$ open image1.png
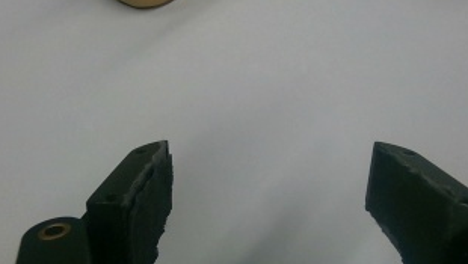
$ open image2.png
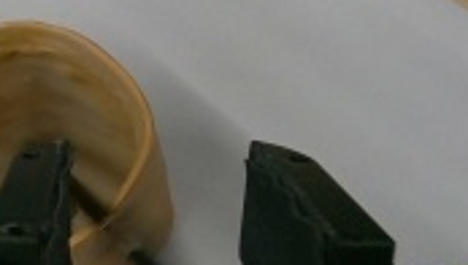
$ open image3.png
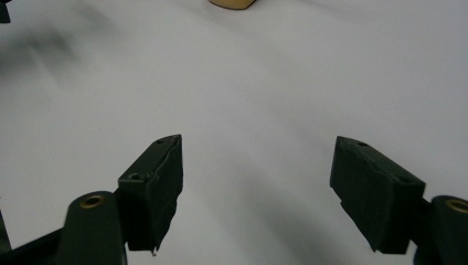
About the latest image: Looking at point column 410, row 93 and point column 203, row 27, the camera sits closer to point column 410, row 93.
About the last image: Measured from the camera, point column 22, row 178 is 22.1 cm away.
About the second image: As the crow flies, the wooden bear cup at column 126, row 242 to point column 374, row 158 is 10.7 cm.
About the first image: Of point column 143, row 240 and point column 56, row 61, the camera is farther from point column 56, row 61.
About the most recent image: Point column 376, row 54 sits 20.3 cm from the camera.
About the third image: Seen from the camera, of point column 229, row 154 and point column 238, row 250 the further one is point column 229, row 154.
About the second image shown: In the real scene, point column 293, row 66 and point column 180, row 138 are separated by 5.6 cm, point to point.
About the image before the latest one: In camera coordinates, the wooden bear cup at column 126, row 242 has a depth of 17.4 cm.
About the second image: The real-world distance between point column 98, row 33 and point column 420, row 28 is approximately 13.4 cm.
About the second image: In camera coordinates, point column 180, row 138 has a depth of 24.0 cm.
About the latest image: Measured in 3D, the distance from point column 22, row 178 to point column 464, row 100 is 36.7 cm.
